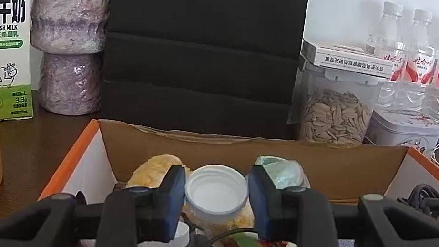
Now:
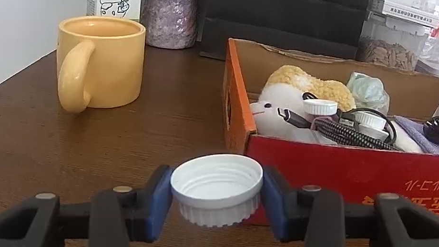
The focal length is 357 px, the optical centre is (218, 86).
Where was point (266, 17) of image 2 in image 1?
[173, 76]
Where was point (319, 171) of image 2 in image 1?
out of view
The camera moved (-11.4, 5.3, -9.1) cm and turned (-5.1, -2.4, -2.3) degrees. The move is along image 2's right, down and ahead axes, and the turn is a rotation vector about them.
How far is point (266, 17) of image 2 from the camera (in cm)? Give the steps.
In image 1: (173, 76)
Lens distortion: small
Corrected for the turn = (173, 76) rotated by (5.1, 2.4, 2.3) degrees = (189, 43)
Disparity in x = 189 - 266 = -77 px
Pixels from centre = 189 - 218 = -29 px
Depth = (focal length · move right - pixels from centre · move ahead) / disparity = (357 · (-11.4) - (-29) · (-9.1)) / (-77) = (-4069.8 - 263.9) / (-77) = -4333.7 / (-77) = 56.3 cm
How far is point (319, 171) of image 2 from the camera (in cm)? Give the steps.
In image 1: out of view, so can't triangulate
Depth ≈ 20.9 cm
